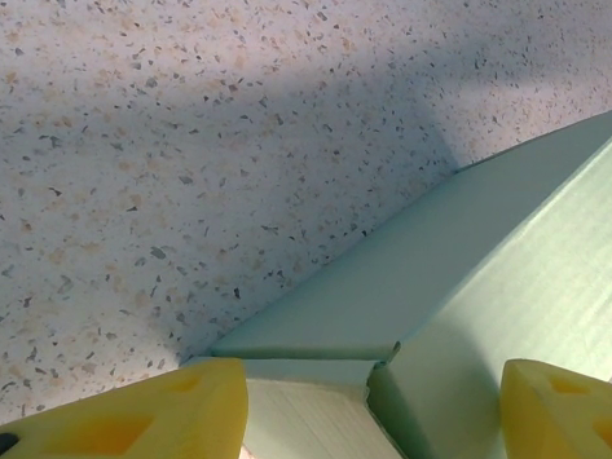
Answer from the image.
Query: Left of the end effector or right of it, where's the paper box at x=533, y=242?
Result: Going by the photo, right.
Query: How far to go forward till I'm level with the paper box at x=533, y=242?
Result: The paper box at x=533, y=242 is 0.033 m ahead.
